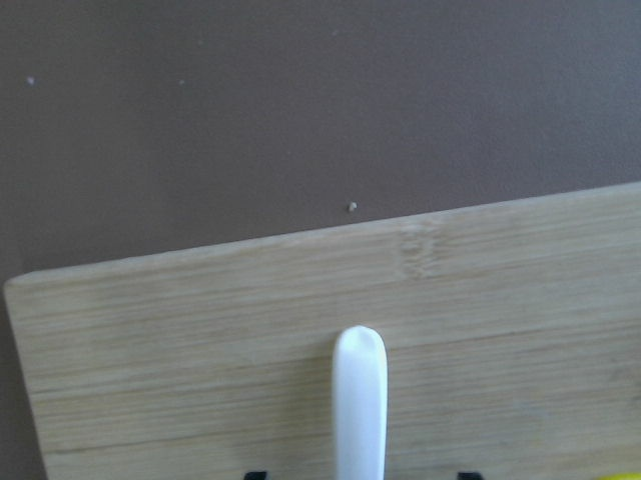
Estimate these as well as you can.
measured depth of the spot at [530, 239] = 148 mm
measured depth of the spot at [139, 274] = 156 mm
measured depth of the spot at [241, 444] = 160 mm
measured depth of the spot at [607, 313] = 149 mm
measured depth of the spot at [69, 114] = 168 mm
